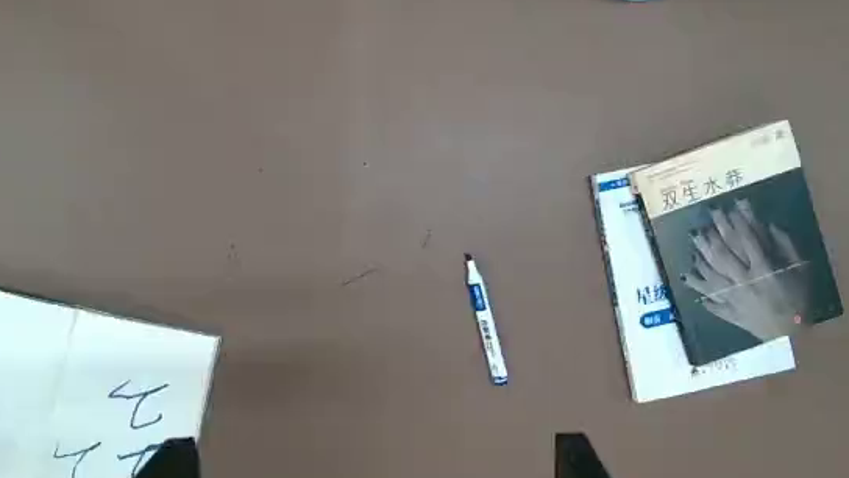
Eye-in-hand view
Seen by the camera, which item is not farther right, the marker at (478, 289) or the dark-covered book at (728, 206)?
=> the marker
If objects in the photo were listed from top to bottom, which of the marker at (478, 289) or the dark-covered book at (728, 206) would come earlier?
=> the dark-covered book
